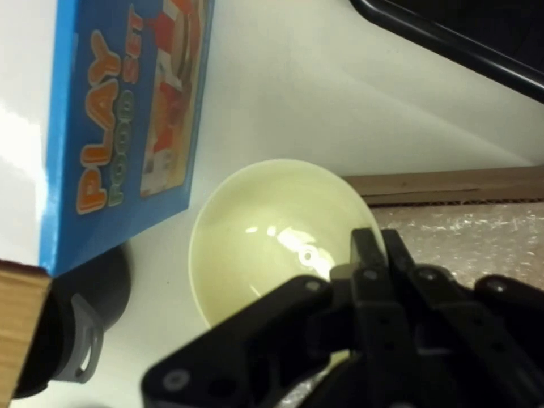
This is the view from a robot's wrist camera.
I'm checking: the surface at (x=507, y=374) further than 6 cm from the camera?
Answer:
yes
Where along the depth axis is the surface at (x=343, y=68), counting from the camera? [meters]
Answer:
The surface at (x=343, y=68) sits about 0.286 m away.
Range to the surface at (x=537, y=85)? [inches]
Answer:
Somewhere near 9.2 in.
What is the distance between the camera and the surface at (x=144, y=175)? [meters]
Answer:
That's 0.224 m.
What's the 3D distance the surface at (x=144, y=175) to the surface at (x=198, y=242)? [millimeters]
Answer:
I get 63 mm.
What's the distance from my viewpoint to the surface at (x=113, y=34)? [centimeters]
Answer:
Roughly 16.9 cm from the viewpoint.
